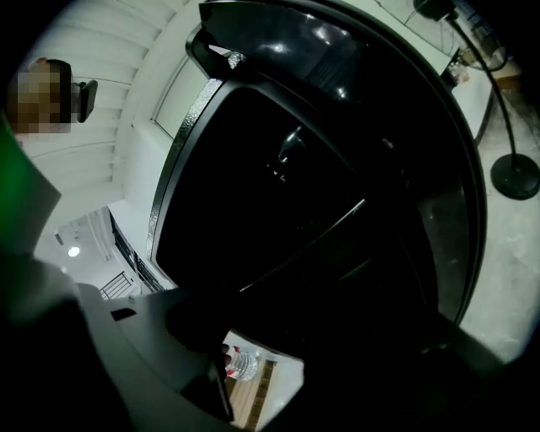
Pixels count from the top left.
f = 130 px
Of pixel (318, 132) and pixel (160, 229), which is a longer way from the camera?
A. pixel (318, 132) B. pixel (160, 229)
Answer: B
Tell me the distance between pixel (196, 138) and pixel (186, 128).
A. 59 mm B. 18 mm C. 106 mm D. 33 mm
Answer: B
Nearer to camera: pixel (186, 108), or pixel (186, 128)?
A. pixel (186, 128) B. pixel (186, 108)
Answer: A
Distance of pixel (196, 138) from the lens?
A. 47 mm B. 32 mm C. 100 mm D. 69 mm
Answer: C
